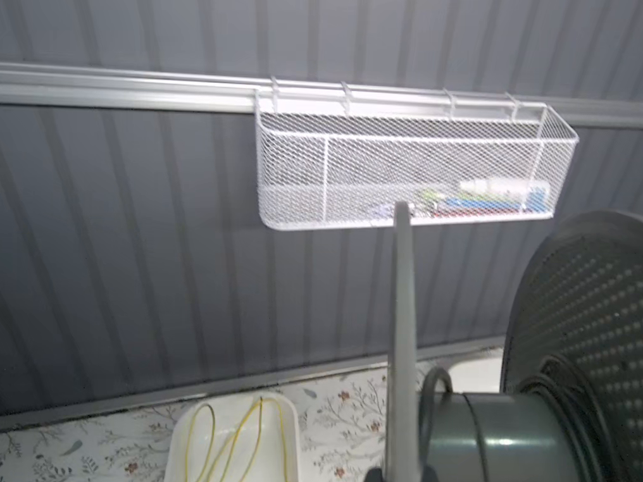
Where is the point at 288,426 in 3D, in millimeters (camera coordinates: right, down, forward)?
(-42, 254, 638)

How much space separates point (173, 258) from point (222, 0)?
0.322 meters

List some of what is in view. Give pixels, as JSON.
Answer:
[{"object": "thin black flexible cable", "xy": [589, 479]}, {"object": "loose yellow cord", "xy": [221, 460]}]

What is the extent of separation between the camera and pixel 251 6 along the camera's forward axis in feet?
1.605

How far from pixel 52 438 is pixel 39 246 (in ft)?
0.891

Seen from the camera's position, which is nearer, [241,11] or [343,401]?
[241,11]

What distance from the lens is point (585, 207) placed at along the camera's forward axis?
2.341ft

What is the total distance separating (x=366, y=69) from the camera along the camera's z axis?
0.537 meters

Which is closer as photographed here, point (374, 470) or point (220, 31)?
point (374, 470)

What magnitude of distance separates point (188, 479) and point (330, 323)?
0.294 m

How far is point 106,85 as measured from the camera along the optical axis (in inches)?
19.46

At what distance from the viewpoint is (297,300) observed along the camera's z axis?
28.40 inches

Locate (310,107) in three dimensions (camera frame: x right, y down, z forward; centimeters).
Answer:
(-0.9, -15.0, 52.5)

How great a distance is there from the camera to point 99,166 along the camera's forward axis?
1.838 feet

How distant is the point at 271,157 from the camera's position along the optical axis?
446 mm

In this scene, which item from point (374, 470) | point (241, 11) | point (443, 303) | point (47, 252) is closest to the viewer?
point (374, 470)

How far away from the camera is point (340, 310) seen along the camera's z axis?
2.467 feet

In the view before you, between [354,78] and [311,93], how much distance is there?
6.6 centimetres
